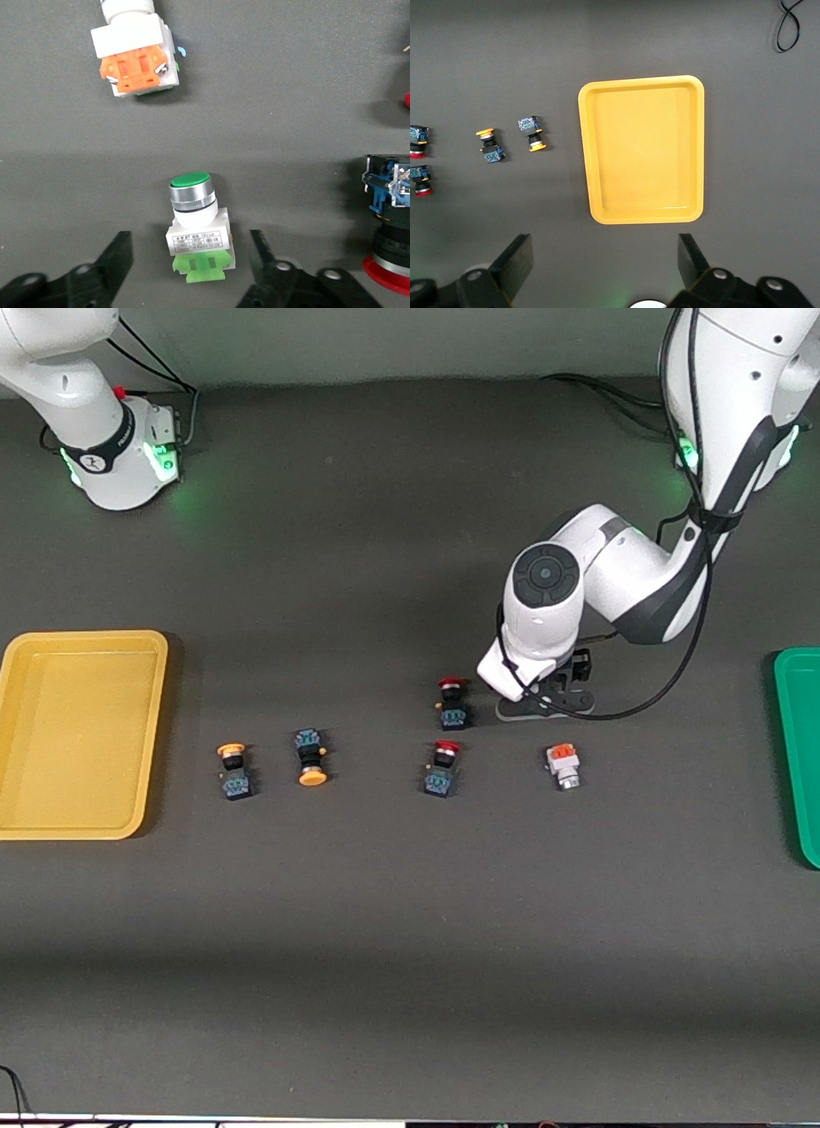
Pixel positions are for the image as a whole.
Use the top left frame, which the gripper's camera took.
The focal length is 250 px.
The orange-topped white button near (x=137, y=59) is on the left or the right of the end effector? left
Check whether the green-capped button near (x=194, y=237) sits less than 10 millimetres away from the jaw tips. no
